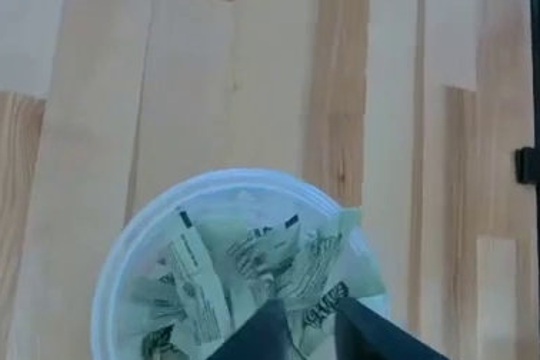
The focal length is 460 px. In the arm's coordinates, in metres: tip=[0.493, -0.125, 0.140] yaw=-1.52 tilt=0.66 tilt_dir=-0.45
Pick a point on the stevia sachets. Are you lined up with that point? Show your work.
Stevia sachets: at (243, 269)
Where the gripper would land if lowered vertically: (198, 333)
Gap right in the picture: about 0.004 m
Gap up in the picture: about 0.024 m
Picture right, in the arm's axes = (cos(yaw), sin(yaw)) = (cos(-1.52), sin(-1.52)) = (0.051, -0.999)
Picture up, in the arm's axes = (-sin(yaw), cos(yaw)) = (0.999, 0.051)
Move = gap right * picture right + gap up * picture up = 0.004 * (0.051, -0.999) + 0.024 * (0.999, 0.051) = (0.024, -0.003) m
New position = tip + move = (0.493, -0.125) + (0.024, -0.003) = (0.517, -0.128) m
Distance to move = sqrt(0.024^2 + (-0.003)^2) = 0.024 m
Lined up (within 0.02 m)? 0.024 >= 0.02, so no
